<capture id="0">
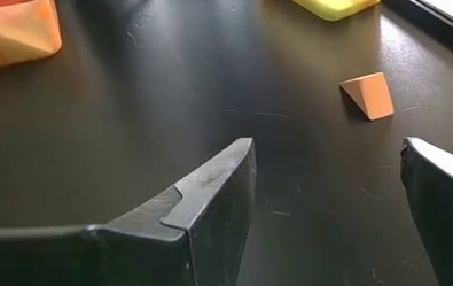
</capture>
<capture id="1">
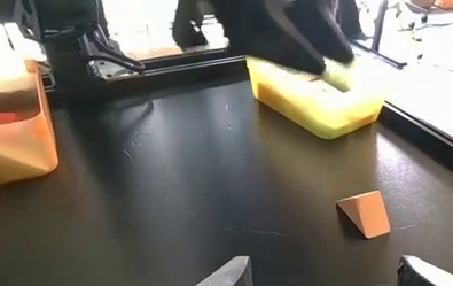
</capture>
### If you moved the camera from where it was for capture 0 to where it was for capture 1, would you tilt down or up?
up

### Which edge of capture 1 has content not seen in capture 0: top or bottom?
top

